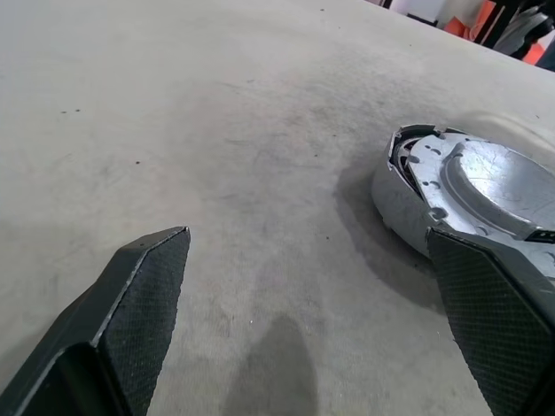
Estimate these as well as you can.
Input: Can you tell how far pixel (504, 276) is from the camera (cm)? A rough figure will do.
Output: 7 centimeters
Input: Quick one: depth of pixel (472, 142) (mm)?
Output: 170 millimeters
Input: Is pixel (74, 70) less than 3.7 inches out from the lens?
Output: no
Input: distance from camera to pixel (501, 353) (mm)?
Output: 69 millimeters
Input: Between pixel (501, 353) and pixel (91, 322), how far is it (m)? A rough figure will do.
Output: 0.08 meters
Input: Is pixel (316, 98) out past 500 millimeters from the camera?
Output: no
